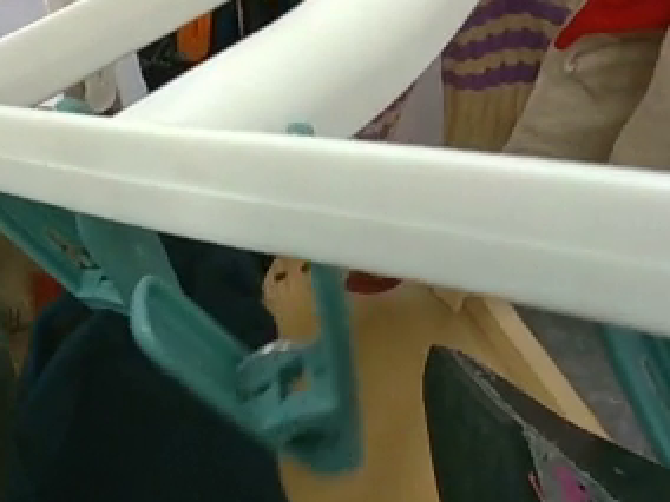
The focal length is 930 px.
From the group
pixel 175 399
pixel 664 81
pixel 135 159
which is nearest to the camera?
pixel 135 159

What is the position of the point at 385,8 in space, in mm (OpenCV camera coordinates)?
(9, -44, 170)

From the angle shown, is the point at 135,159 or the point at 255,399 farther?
the point at 255,399

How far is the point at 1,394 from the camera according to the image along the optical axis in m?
0.13

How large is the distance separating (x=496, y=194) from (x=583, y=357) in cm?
59.2

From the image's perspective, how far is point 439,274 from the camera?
5.06 inches

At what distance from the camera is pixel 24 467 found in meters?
0.19

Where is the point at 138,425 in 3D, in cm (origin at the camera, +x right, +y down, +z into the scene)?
(-4.8, 4.2, 21.9)

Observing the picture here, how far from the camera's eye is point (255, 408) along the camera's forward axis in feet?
0.60

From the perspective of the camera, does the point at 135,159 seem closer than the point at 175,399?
Yes

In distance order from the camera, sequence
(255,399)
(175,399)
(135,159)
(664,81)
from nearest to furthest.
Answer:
1. (135,159)
2. (255,399)
3. (175,399)
4. (664,81)

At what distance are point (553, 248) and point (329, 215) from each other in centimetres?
3.2

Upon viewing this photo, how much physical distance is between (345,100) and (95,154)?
0.04 m

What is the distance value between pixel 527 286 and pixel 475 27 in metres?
0.37

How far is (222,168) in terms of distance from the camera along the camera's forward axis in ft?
0.46

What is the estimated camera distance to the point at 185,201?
147mm

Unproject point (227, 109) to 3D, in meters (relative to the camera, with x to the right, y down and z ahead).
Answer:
(-0.019, -0.024, 0.158)

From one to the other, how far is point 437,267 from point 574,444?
1.25 inches

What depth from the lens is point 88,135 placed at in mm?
154

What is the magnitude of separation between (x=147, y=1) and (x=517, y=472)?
0.18 m

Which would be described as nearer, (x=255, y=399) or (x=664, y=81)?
(x=255, y=399)

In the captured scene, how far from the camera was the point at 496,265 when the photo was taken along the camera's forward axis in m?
0.12

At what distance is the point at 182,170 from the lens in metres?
0.14
